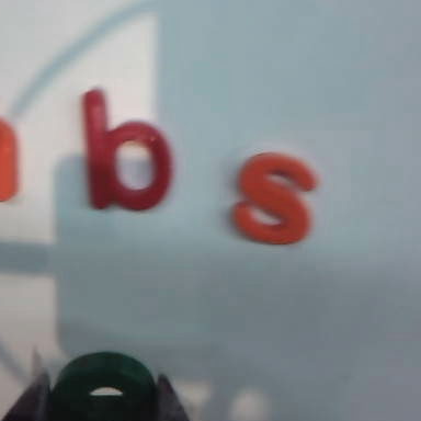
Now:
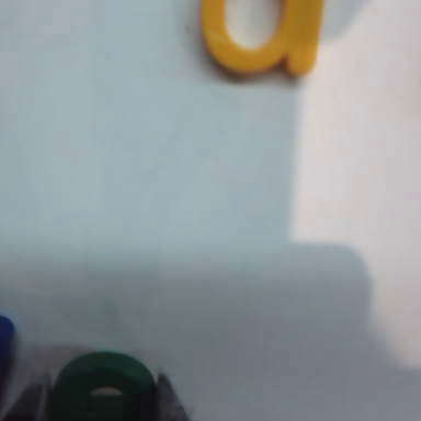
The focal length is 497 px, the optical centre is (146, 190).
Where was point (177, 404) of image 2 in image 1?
on the gripper
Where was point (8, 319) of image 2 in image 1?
out of view
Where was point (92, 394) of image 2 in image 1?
moved
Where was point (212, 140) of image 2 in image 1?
out of view
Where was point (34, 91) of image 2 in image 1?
out of view
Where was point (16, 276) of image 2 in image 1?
out of view
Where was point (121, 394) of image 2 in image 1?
moved
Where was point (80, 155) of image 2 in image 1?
out of view
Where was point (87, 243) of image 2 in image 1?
out of view
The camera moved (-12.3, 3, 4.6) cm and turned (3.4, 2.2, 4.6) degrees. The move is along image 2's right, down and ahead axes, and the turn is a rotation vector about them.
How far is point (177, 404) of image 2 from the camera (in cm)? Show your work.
In image 1: it moves with the camera, so can't triangulate
Estimated depth ≈ 8.8 cm
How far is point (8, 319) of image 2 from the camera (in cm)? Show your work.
In image 1: out of view, so can't triangulate
Estimated depth ≈ 12.0 cm
